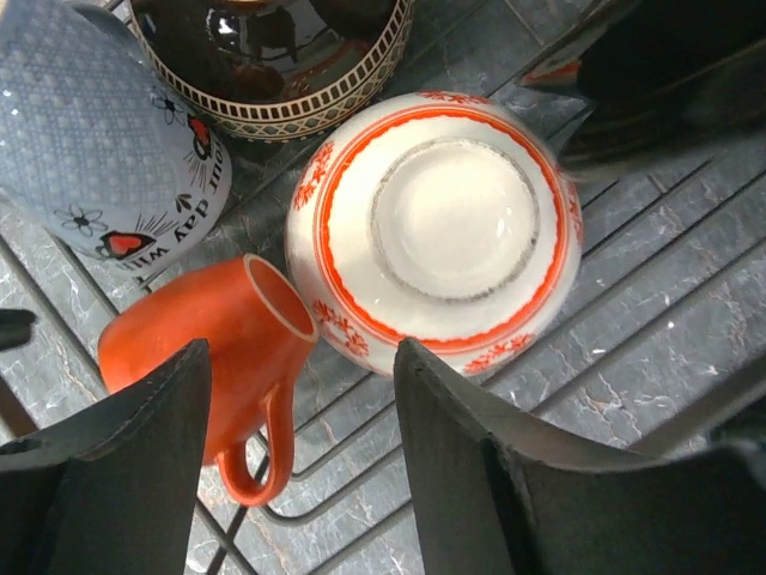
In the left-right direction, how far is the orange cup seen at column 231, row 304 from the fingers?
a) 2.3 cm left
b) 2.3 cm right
a) 2.3 cm left
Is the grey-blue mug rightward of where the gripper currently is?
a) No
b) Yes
a) No
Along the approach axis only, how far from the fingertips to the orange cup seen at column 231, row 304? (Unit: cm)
1.8 cm
